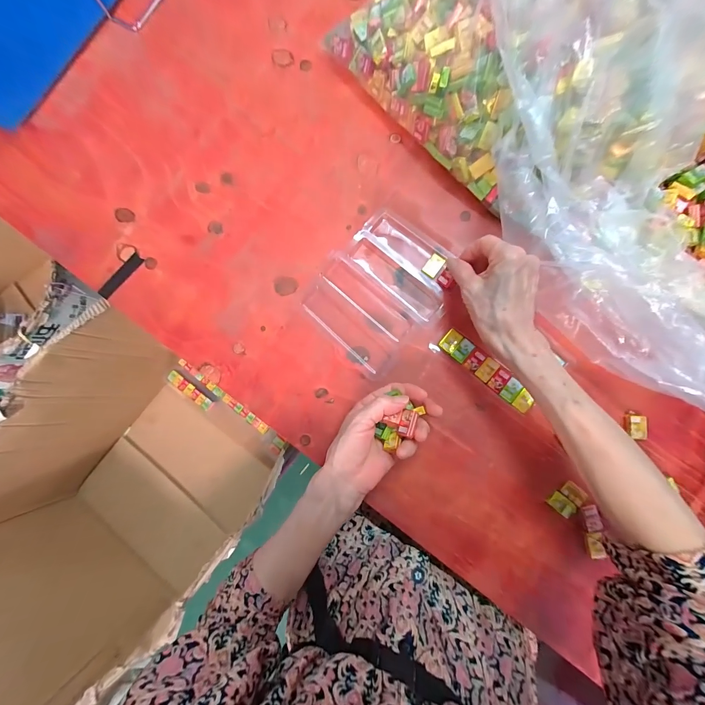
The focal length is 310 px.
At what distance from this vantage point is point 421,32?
33.6 centimetres

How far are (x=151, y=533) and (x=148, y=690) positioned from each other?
24.31 inches

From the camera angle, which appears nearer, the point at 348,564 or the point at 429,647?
the point at 429,647

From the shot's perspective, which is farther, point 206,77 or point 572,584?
point 206,77

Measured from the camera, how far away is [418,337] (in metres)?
0.358

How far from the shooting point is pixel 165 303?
1.241ft

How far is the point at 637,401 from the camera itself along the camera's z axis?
345 millimetres

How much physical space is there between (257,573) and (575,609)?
0.329 m

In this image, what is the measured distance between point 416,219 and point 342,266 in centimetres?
10.7

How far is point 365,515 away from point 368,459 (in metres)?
0.178

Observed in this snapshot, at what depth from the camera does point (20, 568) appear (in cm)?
57.3

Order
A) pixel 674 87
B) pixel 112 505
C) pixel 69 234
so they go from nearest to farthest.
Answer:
pixel 674 87, pixel 69 234, pixel 112 505

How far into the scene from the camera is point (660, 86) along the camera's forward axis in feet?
0.943

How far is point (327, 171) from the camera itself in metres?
0.396

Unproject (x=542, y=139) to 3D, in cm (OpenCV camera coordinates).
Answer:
(17.6, -19.7, 28.7)

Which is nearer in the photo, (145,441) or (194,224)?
(194,224)

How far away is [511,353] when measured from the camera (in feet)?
0.889

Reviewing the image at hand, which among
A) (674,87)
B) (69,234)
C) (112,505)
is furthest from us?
(112,505)

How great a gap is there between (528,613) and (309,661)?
235mm

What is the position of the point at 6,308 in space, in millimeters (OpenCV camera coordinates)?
(-1318, -167, 1180)

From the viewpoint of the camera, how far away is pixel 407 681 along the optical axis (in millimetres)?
281

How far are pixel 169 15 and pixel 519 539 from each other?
0.810m

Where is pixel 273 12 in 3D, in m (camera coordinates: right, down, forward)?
(-0.108, -0.464, 0.422)
